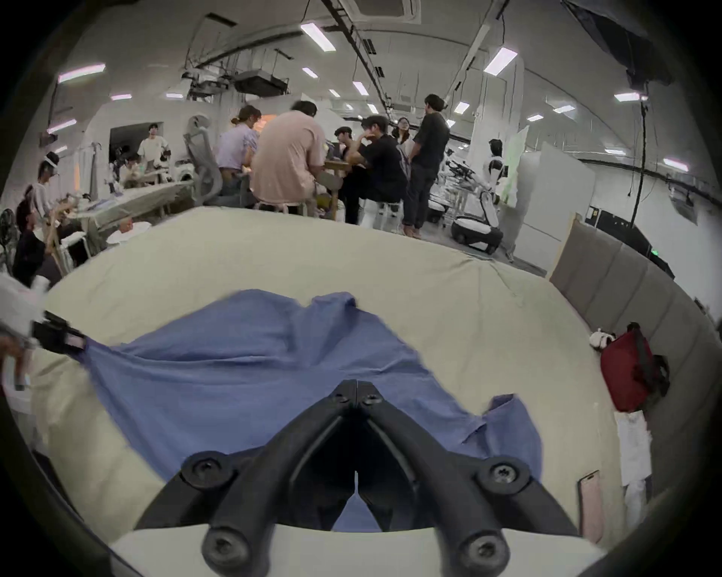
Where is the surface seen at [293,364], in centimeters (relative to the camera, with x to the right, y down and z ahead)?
(-9.6, 10.8, 28.4)

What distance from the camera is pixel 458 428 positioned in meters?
0.221

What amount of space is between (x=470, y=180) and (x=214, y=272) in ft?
9.718

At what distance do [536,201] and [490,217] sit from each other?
718 mm

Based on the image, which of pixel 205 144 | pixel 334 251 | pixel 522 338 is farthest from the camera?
pixel 205 144

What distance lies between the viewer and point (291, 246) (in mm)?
646

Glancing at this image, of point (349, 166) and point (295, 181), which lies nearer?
point (295, 181)

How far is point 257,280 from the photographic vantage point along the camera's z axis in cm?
46.2

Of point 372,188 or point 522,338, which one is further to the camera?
point 372,188

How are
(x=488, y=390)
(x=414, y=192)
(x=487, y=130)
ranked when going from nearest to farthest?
(x=488, y=390) < (x=414, y=192) < (x=487, y=130)

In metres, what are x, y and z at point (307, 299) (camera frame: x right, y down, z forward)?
(-0.111, 0.022, 0.432)

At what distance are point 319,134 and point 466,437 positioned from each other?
158.5cm

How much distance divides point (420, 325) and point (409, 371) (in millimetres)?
132

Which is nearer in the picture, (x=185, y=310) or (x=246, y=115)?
(x=185, y=310)

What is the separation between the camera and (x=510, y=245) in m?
2.591

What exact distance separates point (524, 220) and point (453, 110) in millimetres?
5060

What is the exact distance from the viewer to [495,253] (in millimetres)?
2619

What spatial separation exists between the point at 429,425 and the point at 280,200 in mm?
1407

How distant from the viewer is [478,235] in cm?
243.2

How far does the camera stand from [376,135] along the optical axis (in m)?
1.497

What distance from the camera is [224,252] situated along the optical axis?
1.830ft

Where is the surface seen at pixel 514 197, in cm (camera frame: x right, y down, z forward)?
(233.8, -139.0, 252.2)

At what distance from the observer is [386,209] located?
6.658ft
